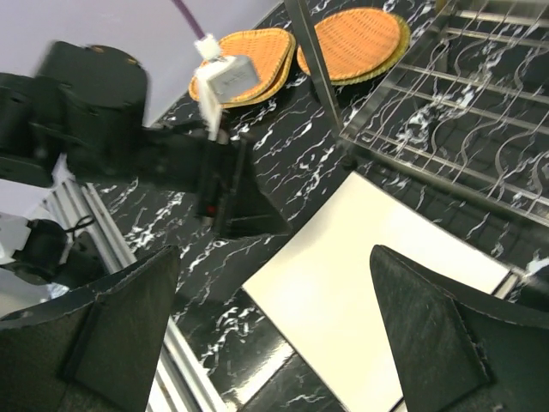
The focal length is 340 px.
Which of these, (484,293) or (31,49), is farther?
(31,49)

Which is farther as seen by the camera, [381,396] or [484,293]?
[381,396]

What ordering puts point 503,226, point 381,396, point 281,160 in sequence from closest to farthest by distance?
point 381,396
point 503,226
point 281,160

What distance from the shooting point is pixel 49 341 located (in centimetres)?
6.6

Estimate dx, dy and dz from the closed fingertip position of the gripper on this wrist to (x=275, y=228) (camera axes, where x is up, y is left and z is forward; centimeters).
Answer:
(0.0, 0.0, 19.6)

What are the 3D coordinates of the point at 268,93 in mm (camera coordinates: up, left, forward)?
(213, 18, 613)

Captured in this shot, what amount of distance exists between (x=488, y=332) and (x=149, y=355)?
0.339 ft

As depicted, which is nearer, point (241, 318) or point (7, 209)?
point (241, 318)

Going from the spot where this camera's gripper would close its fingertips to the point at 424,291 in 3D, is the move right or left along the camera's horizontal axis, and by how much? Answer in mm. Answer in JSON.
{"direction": "right", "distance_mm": 43}

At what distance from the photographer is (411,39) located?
1.890 ft

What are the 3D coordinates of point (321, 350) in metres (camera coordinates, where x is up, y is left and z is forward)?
(-0.155, -0.048, 0.368)

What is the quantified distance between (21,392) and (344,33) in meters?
0.68

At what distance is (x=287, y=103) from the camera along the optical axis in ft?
2.03

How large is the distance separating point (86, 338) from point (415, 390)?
9.4cm

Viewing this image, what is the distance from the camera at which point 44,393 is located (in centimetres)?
6.6

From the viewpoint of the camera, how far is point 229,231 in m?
0.32

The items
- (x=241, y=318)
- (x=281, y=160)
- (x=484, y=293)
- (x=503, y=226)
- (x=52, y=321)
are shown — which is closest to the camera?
(x=52, y=321)

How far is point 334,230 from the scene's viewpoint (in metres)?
0.43

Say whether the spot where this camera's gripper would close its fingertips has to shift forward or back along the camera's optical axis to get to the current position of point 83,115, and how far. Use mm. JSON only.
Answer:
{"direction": "forward", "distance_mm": 72}

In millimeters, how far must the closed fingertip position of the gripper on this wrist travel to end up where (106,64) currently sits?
181

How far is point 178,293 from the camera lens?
20.03 inches

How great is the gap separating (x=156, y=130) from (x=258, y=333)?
27.8 centimetres

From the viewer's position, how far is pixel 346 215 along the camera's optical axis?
1.402ft

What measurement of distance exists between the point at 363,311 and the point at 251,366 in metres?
0.16

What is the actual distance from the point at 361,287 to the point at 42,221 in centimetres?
47.9

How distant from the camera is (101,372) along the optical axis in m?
0.09

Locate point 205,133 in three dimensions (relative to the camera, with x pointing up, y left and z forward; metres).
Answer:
(0.068, 0.064, 0.299)
